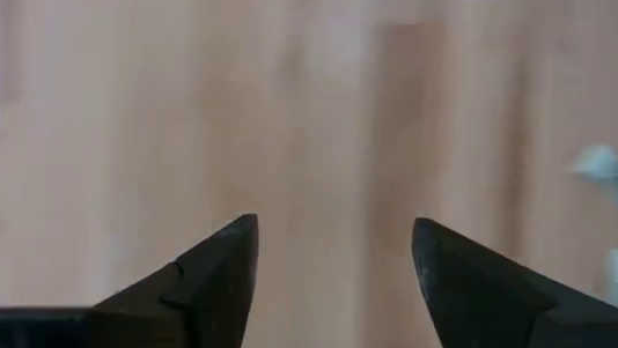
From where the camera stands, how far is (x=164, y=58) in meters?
0.19

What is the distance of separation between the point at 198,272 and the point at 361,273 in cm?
14.1

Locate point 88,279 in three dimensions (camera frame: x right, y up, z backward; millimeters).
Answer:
(-116, -55, -195)

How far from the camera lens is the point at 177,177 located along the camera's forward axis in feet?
0.64

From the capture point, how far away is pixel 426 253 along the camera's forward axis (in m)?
0.10

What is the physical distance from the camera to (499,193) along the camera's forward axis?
0.20 meters

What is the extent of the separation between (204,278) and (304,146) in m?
0.13

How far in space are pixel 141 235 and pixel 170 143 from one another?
5.0 cm

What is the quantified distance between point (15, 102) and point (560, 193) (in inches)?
11.44

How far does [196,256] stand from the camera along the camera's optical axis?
7.9 cm

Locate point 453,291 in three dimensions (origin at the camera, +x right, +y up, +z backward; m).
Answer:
(0.032, -0.026, -0.082)

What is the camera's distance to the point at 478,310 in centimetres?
7.2

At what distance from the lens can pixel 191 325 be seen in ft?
0.20

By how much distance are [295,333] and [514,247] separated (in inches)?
4.95

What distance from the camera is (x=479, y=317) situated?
0.237 feet

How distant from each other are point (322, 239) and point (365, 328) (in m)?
0.05

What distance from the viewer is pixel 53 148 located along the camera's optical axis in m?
0.19

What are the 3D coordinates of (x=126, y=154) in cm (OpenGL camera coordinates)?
(-9.5, 1.0, -19.3)
